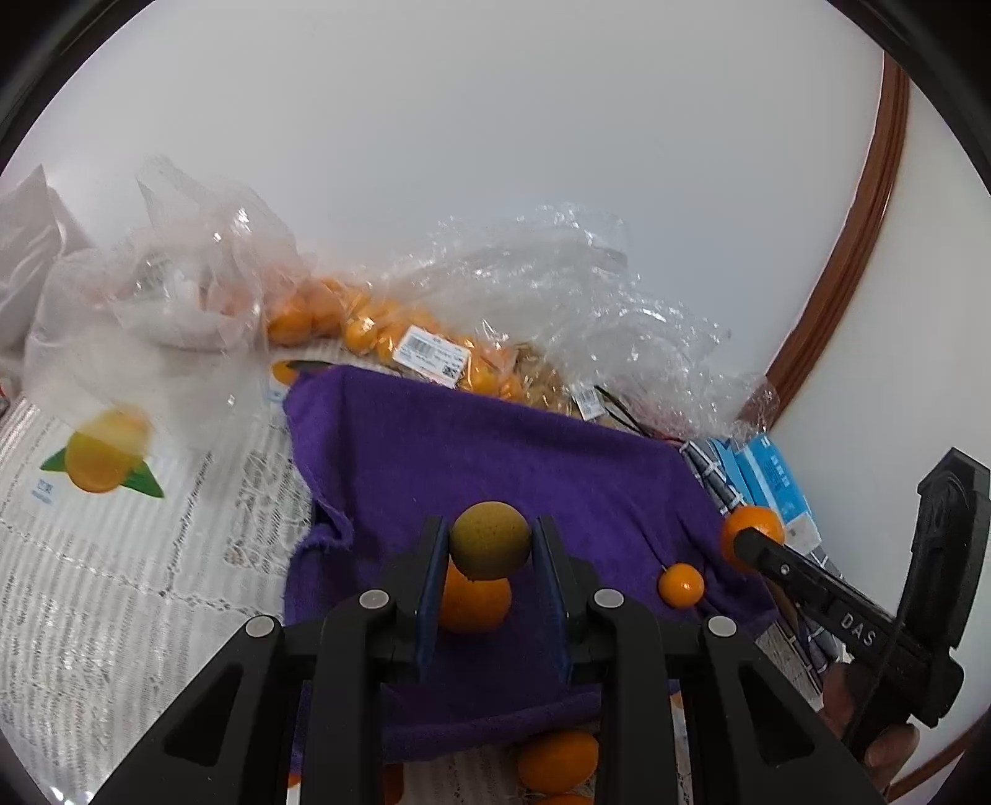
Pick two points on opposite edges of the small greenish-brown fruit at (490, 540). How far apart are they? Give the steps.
True size ≈ 2.5 cm
Edges: (490, 501), (490, 580)
Size in pixels = 580 - 501 = 79 px
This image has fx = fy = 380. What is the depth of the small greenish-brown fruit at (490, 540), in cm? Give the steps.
Depth = focal length * true size / size in pixels = 380 * 2.5 / 79 = 12.0 cm
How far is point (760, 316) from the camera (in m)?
0.512
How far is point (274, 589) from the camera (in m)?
0.138
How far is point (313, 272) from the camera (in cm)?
32.1
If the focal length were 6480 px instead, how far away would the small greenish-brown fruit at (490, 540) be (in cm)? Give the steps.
Depth = focal length * true size / size in pixels = 6480 * 2.5 / 79 = 205.1 cm
